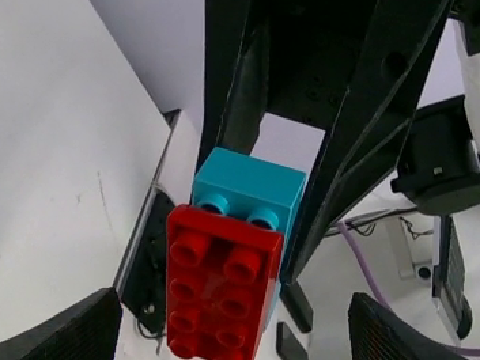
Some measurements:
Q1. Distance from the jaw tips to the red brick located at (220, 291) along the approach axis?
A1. About 0.7 centimetres

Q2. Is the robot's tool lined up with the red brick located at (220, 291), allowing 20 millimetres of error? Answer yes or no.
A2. Yes

